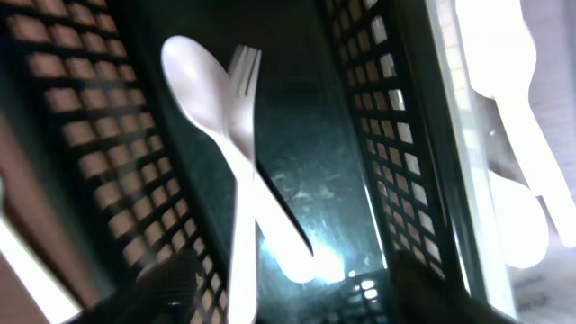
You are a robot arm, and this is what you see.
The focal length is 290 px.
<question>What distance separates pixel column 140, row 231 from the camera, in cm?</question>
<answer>Approximately 12.2 cm.</answer>
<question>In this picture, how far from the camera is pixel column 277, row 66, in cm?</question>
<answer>Estimated at 16.2 cm.</answer>
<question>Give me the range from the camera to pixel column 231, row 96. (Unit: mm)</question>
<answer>Maybe 164 mm.</answer>
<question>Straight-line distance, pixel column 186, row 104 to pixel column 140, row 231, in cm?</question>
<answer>7.4 cm or so.</answer>
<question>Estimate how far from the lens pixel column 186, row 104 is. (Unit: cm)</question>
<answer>I'd estimate 16.3 cm.</answer>
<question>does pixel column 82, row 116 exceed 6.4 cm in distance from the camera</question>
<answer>Yes</answer>
